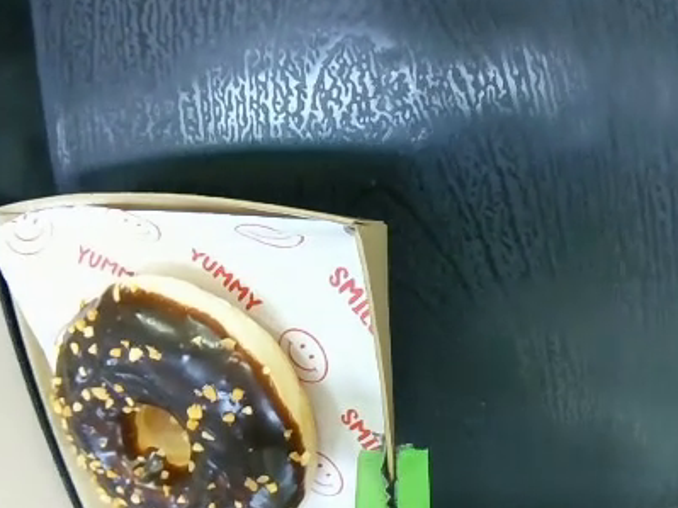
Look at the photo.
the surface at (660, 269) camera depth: 18.5 centimeters
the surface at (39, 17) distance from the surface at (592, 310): 21.6 centimeters
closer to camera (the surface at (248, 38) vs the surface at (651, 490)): The surface at (248, 38)
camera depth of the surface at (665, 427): 20.2 centimeters
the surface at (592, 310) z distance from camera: 19.3 centimeters
